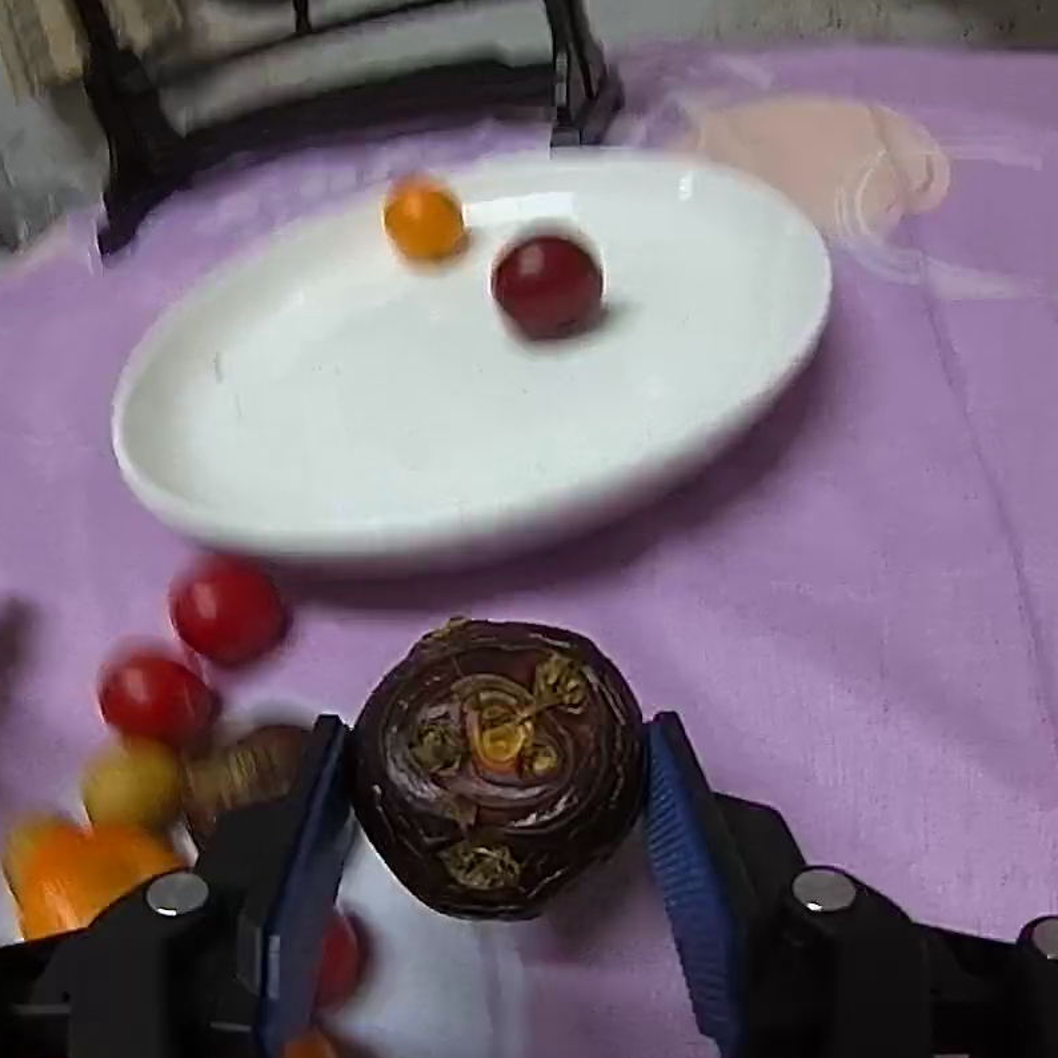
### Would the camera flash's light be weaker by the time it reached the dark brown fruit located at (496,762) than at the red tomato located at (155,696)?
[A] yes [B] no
[B]

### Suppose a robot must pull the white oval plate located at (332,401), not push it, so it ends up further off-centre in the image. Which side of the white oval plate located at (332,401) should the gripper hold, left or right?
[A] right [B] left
[B]

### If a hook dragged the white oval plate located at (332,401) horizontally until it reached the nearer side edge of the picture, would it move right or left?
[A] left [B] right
[A]

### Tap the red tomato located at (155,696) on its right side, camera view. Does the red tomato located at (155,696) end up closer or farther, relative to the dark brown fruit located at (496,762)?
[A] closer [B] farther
[B]

